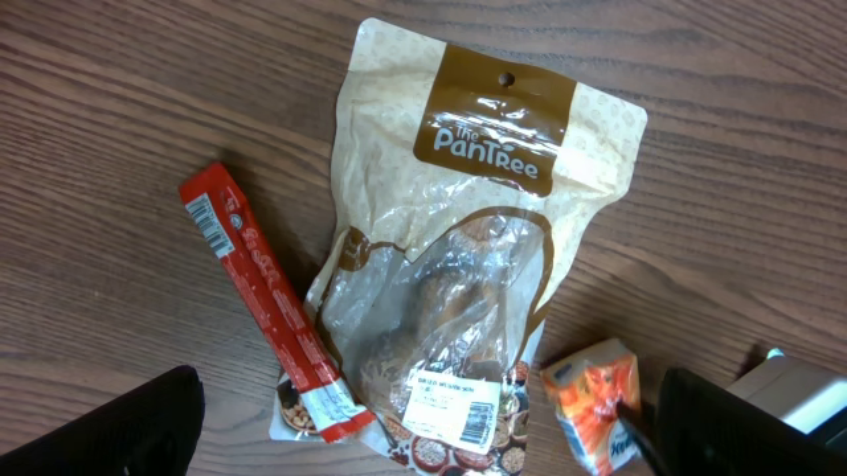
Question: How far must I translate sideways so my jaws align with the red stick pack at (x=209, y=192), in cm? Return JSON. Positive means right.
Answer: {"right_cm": -11}

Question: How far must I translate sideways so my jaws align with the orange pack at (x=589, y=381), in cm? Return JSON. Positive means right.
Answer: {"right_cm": 9}

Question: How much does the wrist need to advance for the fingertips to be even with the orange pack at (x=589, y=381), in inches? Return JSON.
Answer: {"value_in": 4}

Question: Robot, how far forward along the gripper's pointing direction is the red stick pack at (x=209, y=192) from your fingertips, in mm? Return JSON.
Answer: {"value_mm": 130}

